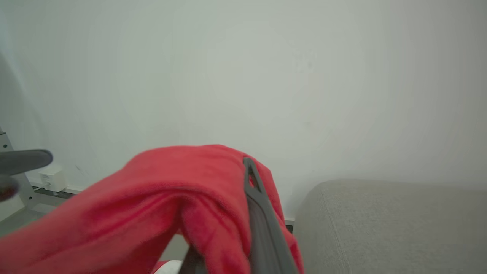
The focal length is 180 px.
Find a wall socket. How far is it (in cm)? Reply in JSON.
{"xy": [53, 176], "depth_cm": 76.0}
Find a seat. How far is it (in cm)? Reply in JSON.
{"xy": [380, 224], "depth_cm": 30.6}
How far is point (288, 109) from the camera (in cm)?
53.9
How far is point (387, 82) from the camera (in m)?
0.468
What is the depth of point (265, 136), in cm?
58.4
